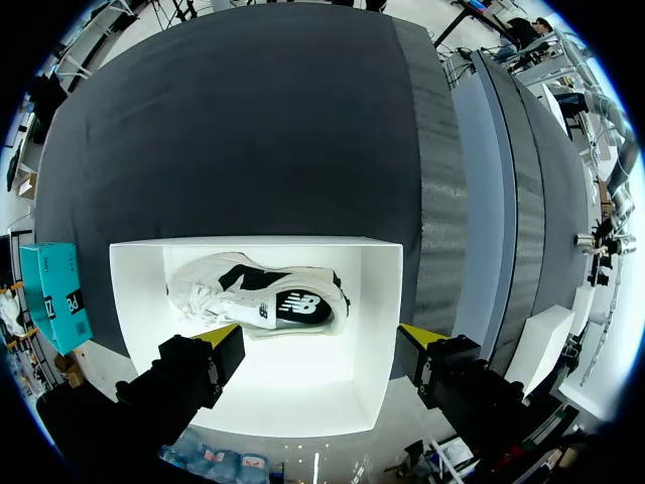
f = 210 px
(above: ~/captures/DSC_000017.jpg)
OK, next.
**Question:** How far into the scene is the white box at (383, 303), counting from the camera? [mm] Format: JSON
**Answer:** {"result_mm": 264}

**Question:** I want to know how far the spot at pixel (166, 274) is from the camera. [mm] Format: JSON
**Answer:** {"result_mm": 320}

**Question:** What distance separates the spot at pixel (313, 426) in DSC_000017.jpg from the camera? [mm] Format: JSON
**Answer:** {"result_mm": 264}

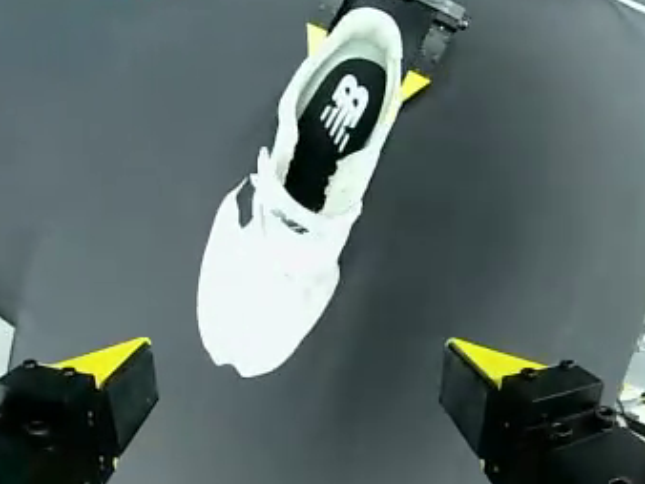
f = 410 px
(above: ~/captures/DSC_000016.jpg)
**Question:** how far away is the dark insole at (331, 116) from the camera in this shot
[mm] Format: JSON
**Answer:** {"result_mm": 316}

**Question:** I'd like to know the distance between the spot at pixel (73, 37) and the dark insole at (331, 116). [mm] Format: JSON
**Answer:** {"result_mm": 309}

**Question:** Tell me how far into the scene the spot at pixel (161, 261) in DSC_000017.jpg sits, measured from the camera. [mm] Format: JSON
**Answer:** {"result_mm": 309}

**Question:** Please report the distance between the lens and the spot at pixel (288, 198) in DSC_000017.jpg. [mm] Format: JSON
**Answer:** {"result_mm": 337}

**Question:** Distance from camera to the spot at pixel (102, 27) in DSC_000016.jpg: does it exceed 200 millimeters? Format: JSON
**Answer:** {"result": true}

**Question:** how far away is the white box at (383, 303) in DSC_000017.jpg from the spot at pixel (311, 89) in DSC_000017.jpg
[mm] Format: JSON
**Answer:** {"result_mm": 386}

